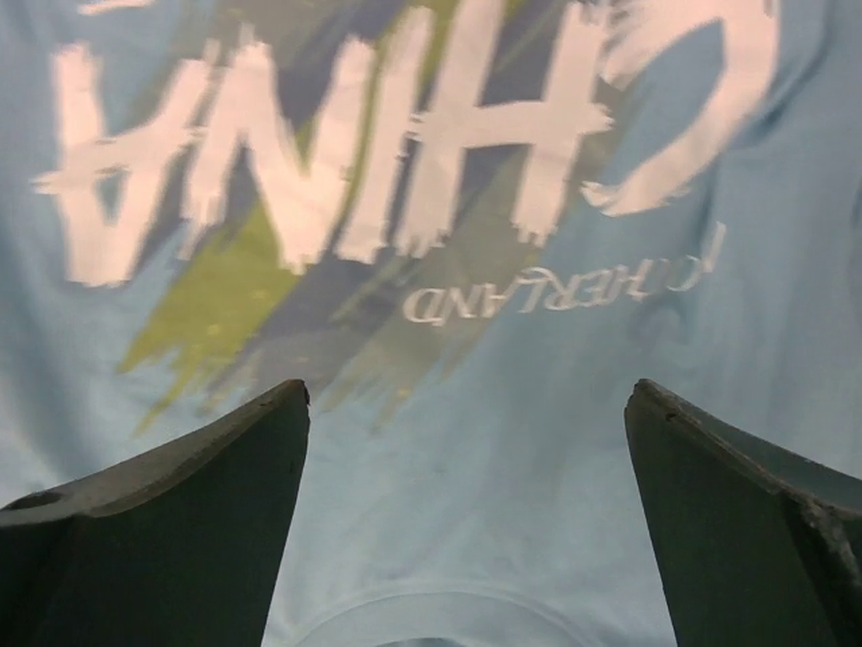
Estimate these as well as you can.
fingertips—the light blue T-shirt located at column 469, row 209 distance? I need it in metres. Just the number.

0.118

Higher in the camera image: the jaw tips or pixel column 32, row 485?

the jaw tips

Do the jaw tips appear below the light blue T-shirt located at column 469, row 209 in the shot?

yes

